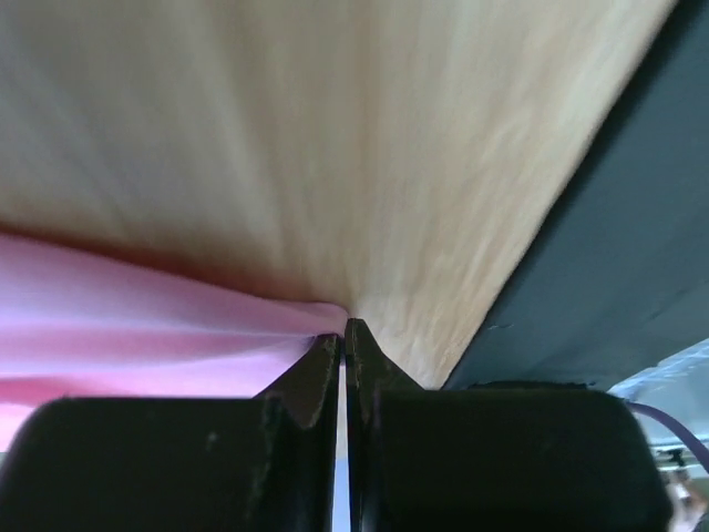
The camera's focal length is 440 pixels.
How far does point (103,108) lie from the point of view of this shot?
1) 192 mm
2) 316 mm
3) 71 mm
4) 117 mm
3
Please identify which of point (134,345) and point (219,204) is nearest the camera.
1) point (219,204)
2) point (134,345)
1
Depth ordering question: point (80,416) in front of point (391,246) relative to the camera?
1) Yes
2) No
1
